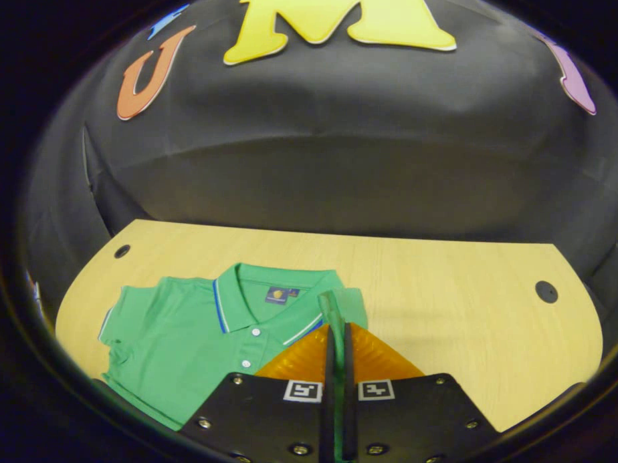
> Range to the green shirt at pixel (190, 335)? Reply in plain English.
That's 8.3 in.
> Range to the spot at pixel (403, 325)? Reply in plain English.
That's 8.1 in.
> Range to the light wooden table at pixel (443, 274)? Reply in plain English.
That's 10.2 in.
> Range to the spot at pixel (492, 218)? Reply in plain English.
That's 11.2 in.
> Range to the spot at pixel (477, 209)? Reply in plain English.
That's 11.3 in.
> Range to the spot at pixel (199, 112)? Reply in plain English.
That's 11.3 in.
> Tell me if the spot at pixel (326, 121) is nearer to the camera than 4.7 in.
No
